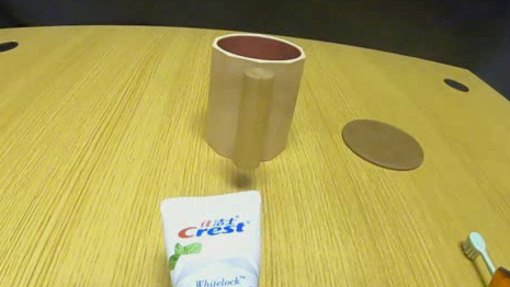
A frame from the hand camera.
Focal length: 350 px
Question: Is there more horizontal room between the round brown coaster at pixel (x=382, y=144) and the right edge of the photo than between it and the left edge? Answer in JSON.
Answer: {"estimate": "no"}

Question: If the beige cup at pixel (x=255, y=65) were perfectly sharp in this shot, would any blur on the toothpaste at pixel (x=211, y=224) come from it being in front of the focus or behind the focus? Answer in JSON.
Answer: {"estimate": "in front of the focus"}

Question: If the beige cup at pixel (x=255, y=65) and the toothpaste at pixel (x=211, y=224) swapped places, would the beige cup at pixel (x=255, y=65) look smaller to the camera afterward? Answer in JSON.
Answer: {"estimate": "no"}

